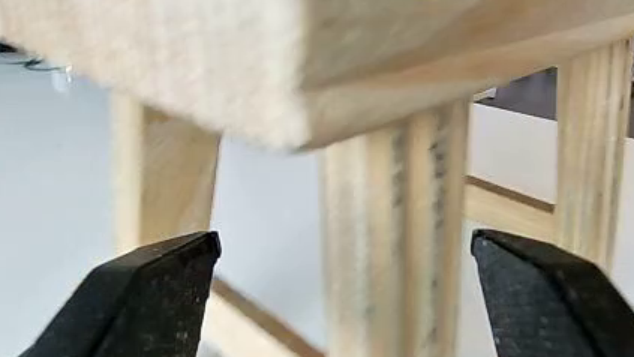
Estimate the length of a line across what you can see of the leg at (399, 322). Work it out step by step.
Real span ≈ 2.9 cm
Edges: (330, 319), (454, 326)
Apparent span = √((454 - 330)² + (326 - 319)²) = 124 px
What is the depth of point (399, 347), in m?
0.099
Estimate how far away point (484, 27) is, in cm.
8.3
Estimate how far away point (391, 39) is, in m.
0.066
